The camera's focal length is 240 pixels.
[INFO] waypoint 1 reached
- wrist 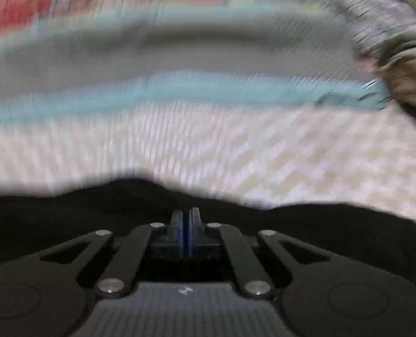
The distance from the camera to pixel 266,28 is 45.5 centimetres.
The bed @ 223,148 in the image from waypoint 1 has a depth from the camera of 22.0 centimetres.
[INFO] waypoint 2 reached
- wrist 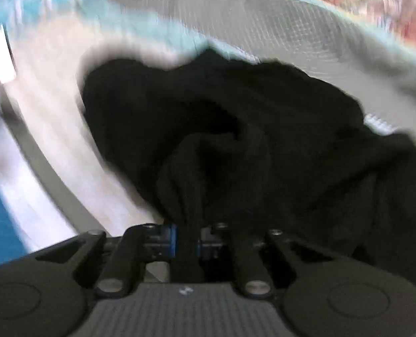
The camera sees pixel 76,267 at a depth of 6.0 centimetres.
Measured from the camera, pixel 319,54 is 40.2 centimetres away.
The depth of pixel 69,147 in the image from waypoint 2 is 20.0 centimetres.
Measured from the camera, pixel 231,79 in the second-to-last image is 32.6 centimetres away.
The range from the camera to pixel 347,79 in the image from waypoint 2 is 35.8 centimetres.
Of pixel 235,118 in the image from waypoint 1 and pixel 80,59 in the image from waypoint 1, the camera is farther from pixel 80,59 in the image from waypoint 1.
